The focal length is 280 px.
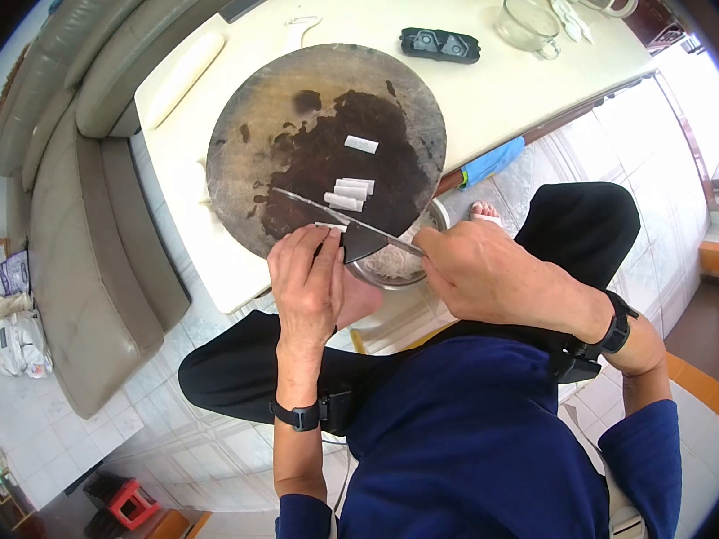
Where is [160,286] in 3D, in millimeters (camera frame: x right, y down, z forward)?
(-692, 50, 782)

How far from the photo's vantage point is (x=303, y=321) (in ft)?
0.909

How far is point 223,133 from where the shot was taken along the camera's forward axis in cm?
31.8

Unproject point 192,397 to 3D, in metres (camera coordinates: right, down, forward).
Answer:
(-0.275, 0.207, 0.358)

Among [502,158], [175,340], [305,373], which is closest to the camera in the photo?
[305,373]

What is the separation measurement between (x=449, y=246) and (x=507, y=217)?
0.713 m

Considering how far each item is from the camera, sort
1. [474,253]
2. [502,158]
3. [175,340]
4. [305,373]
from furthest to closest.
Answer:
1. [175,340]
2. [502,158]
3. [305,373]
4. [474,253]

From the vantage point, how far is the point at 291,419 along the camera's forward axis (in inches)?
11.59

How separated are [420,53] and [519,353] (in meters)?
0.445

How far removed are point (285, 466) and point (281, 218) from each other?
0.321m

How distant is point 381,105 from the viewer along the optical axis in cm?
28.9

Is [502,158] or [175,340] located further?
[175,340]

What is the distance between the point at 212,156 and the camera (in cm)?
32.4

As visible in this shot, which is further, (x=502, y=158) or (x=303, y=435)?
(x=502, y=158)

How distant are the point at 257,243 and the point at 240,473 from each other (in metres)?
1.400

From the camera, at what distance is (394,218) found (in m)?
0.299

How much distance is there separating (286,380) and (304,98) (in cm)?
35.0

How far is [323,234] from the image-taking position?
11.56 inches

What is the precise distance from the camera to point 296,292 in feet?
0.859

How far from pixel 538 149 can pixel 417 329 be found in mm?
724

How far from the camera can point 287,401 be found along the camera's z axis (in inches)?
11.66

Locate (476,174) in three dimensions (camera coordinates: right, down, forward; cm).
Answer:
(30.1, -24.7, 63.7)

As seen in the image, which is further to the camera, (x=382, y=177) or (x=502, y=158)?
(x=502, y=158)
